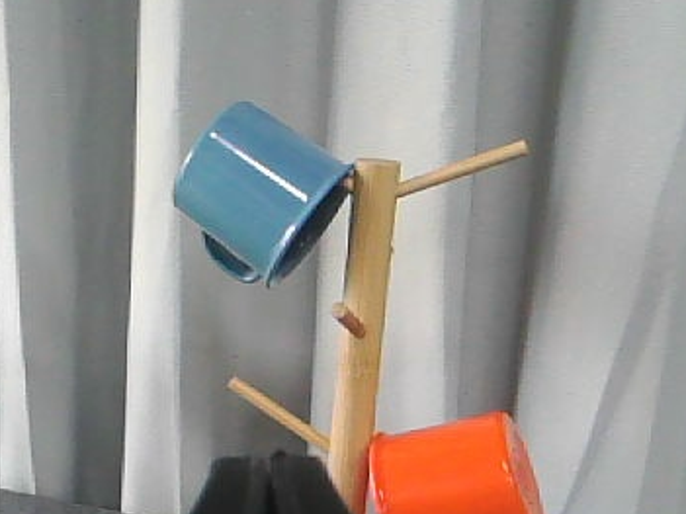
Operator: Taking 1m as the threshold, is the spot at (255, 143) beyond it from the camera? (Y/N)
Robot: N
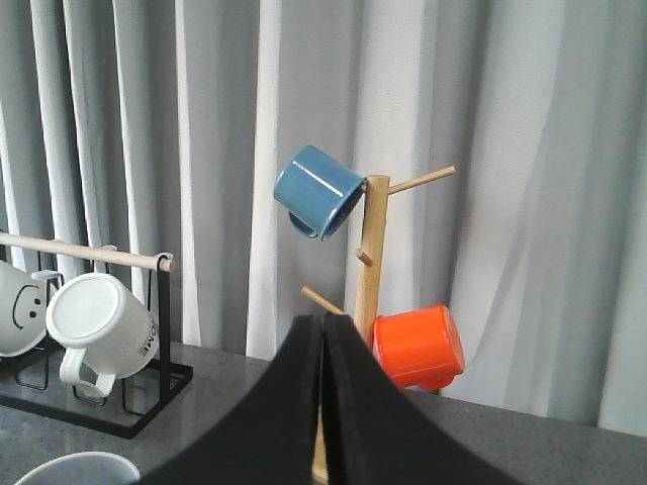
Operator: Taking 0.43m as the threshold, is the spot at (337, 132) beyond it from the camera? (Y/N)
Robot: Y
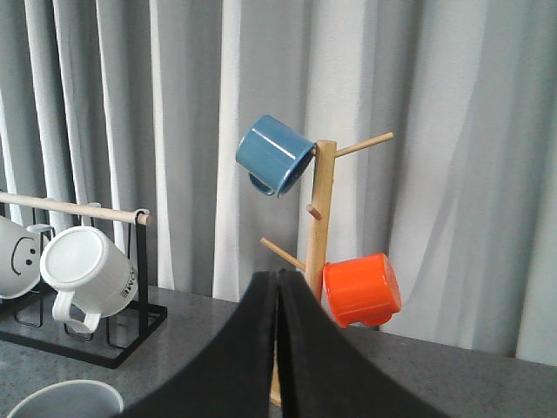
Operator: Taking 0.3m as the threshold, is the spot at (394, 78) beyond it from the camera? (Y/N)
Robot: Y
